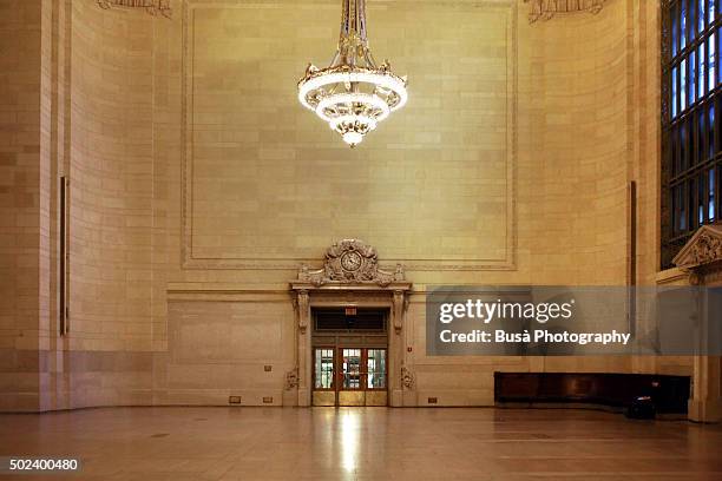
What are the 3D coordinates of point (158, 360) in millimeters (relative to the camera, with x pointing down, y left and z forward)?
(3020, 5103, 22469)

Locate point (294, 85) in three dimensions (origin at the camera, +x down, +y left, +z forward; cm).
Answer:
(-404, 174, 2322)

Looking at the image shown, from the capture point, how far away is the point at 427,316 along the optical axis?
22.9 metres

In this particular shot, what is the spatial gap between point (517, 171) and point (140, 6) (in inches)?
418

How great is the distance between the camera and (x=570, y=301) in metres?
22.6

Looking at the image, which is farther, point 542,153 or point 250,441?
point 542,153

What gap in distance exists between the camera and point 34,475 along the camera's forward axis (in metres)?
10.2

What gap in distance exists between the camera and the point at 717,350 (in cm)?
1730

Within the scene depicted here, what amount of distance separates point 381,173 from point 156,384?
7855 millimetres

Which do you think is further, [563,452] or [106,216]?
[106,216]

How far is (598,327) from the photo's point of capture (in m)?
22.0

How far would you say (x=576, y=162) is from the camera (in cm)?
2288

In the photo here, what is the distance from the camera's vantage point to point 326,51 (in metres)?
23.3

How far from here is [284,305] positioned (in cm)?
2275

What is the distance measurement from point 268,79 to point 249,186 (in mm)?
2858

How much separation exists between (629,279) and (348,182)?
7399 mm

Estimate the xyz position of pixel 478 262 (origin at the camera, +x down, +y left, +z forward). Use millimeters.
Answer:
(564, -3035, 23031)

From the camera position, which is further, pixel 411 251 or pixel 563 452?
pixel 411 251

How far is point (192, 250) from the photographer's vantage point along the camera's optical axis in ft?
74.8

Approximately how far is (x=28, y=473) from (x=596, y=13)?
17954 millimetres

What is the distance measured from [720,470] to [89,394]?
15.3 m
